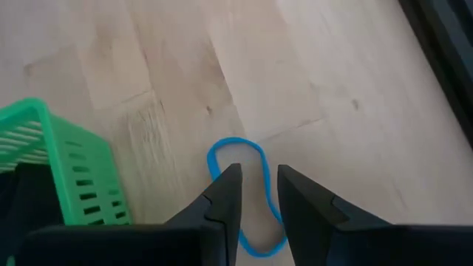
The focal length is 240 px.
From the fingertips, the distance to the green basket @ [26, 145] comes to thirteen centimetres.
